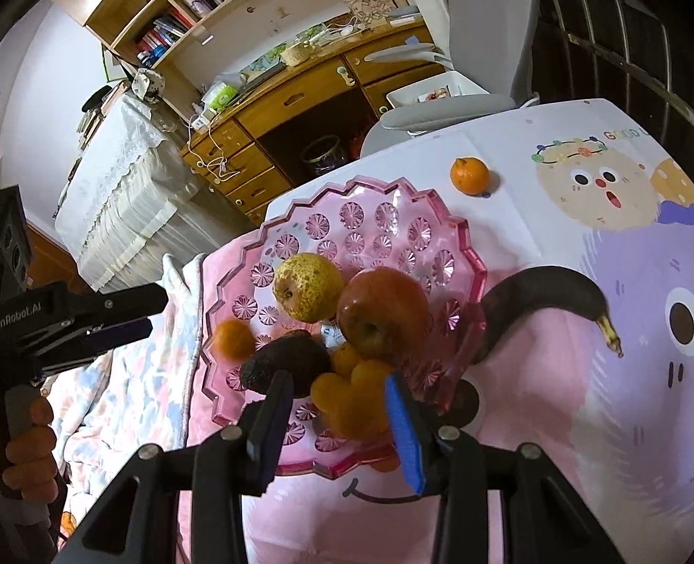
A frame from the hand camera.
Operator: What's the range from the camera to the dark avocado at (286, 361) (cm)? A rough figure will do.
Robot: 22
Operator: camera to the yellow pear at (307, 286) longer than camera to the dark overripe banana at (543, 300)?
Robot: yes
Operator: Taking depth into account, what's the distance between the red apple at (381, 314) and the dark overripe banana at (543, 300) (cm)? A rough figure will do.
Robot: 14
Operator: I want to know how far the red apple at (381, 314) is from the camera. I need it in cm. A rough figure will do.
Robot: 19
Operator: From where the camera stands, is the point at (173, 340) or the pink scalloped fruit tray at (431, 215) closer?
Robot: pink scalloped fruit tray at (431, 215)
